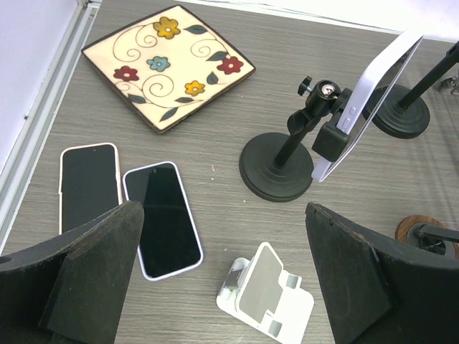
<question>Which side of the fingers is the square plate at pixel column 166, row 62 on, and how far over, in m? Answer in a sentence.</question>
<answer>Taken left-right from the claw, the square plate at pixel column 166, row 62 is located 0.101 metres left.</answer>
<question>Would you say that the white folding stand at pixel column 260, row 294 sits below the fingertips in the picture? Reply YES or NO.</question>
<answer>YES.</answer>
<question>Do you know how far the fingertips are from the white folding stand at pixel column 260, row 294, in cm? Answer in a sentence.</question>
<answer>The gap from the gripper tips to the white folding stand at pixel column 260, row 294 is around 14.7 centimetres.</answer>
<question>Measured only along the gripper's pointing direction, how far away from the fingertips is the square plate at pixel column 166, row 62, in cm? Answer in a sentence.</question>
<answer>Depth-wise, along the approach, the square plate at pixel column 166, row 62 lies in front of the fingers by 36.7 centimetres.</answer>
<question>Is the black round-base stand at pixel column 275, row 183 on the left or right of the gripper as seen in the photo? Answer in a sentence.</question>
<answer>Compared with the jaws, the black round-base stand at pixel column 275, row 183 is off to the right.</answer>
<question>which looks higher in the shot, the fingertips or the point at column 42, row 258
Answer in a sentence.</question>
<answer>The fingertips are higher in the shot.</answer>
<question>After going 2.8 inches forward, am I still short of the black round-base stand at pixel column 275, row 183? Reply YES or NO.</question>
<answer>YES</answer>
